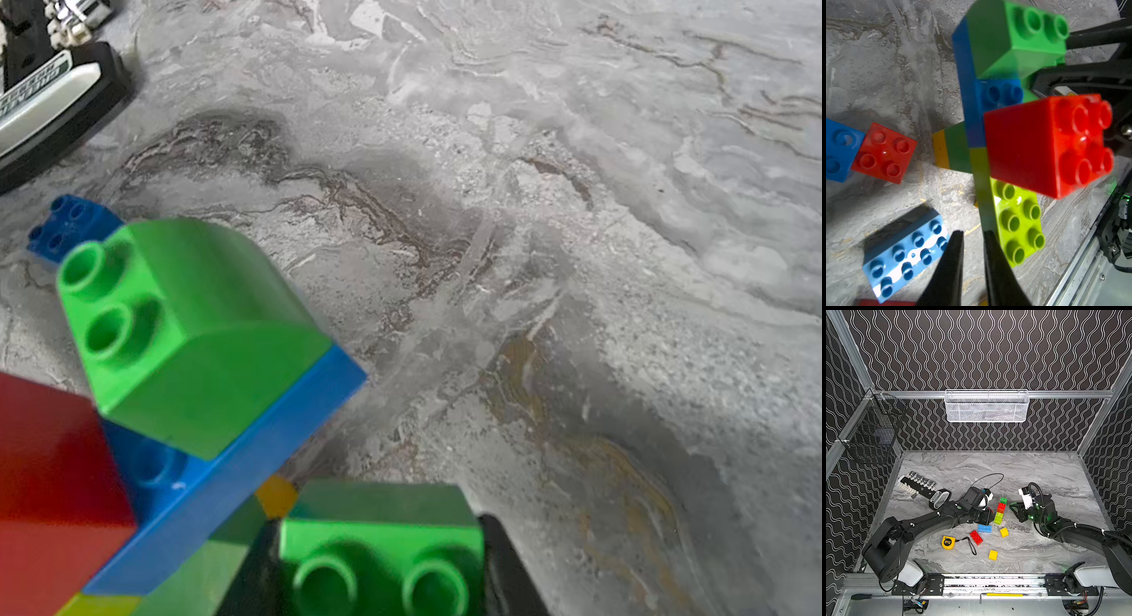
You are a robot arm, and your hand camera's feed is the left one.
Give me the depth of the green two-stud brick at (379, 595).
about 0.084 m

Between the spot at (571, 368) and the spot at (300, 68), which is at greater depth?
the spot at (300, 68)

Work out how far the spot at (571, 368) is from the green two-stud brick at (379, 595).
about 0.124 m

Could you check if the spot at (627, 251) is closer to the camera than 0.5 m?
yes

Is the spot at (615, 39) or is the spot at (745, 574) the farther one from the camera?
the spot at (615, 39)

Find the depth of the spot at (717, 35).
about 0.229 m

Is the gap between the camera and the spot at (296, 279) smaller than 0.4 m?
yes

